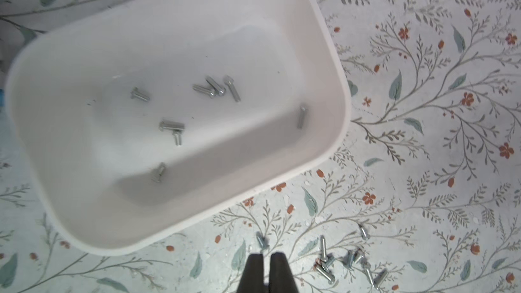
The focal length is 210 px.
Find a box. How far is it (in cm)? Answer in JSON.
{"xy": [340, 92], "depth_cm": 18.3}
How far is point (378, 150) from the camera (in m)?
0.24
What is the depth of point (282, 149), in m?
0.23
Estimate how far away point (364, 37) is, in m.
0.24
